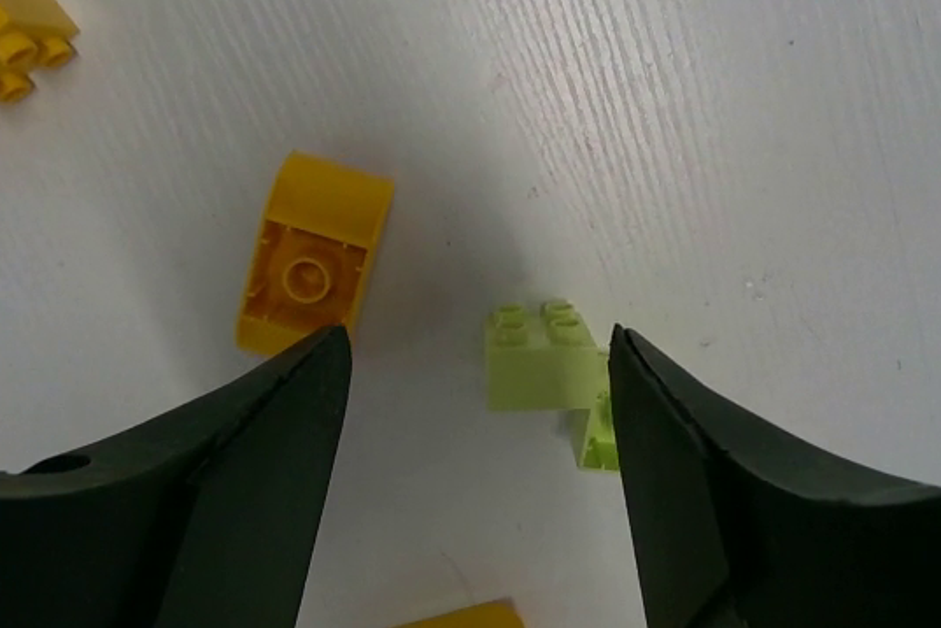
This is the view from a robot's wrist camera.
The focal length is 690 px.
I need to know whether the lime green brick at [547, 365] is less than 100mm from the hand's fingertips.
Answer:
Yes.
